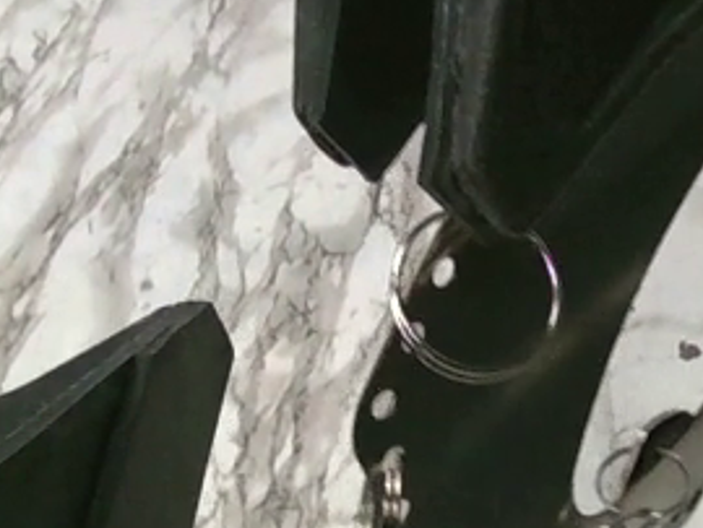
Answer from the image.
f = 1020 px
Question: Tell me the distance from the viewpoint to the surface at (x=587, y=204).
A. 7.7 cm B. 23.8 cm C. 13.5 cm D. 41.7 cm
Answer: C

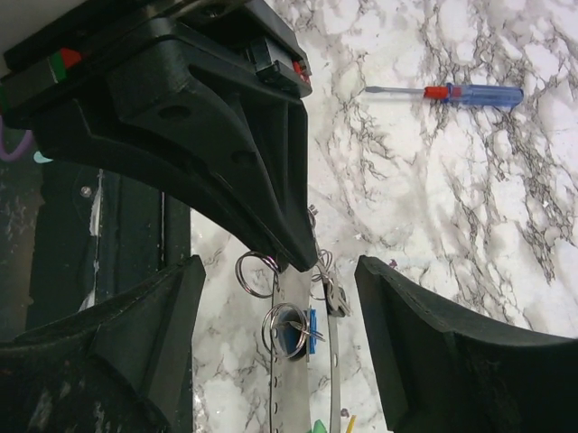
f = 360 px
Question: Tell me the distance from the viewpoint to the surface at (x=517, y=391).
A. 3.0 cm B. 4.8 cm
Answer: B

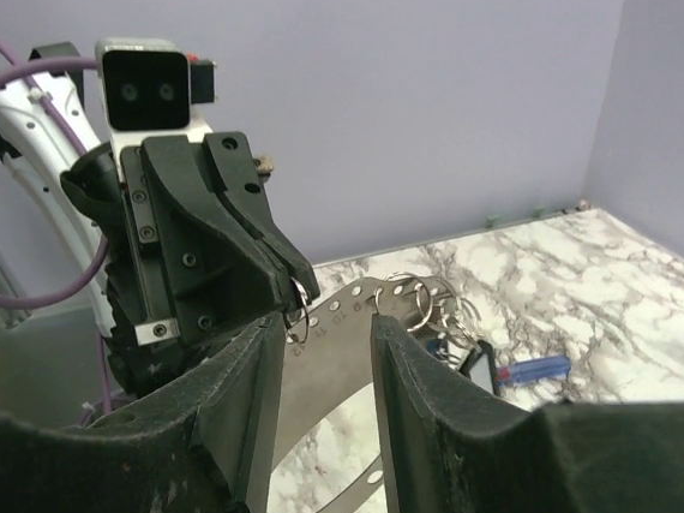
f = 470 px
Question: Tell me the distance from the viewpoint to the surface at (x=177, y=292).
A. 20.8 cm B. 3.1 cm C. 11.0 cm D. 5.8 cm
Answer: A

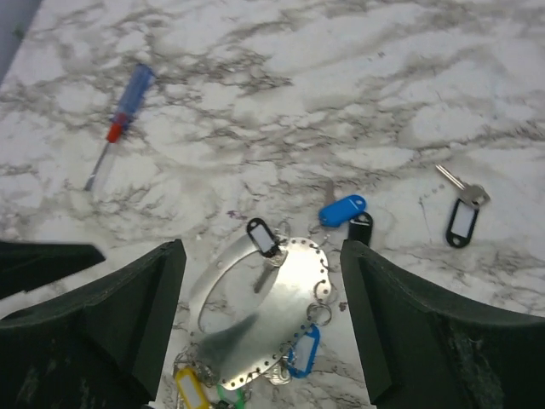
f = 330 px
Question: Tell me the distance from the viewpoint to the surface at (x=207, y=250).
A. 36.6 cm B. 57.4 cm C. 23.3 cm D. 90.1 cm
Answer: A

